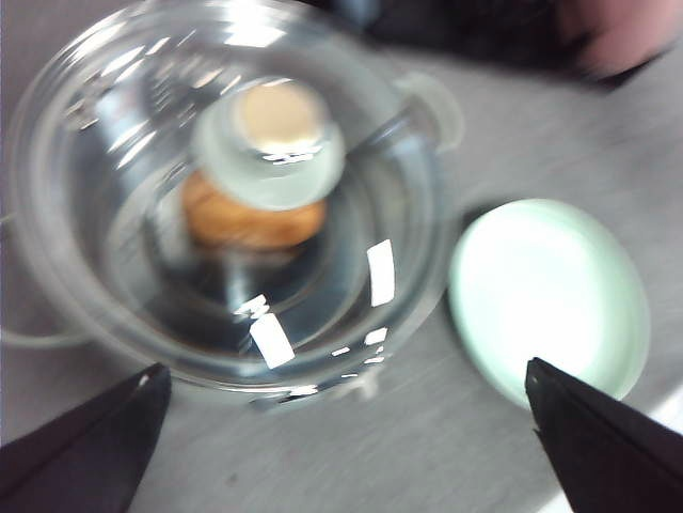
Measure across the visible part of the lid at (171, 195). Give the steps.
Physical size ≈ 23.6 cm
Opposite edges: (12, 195), (444, 195)
Apparent size = 444 − 12 = 432 px
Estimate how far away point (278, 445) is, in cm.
36.3
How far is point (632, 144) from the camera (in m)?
0.572
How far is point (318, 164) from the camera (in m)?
0.244
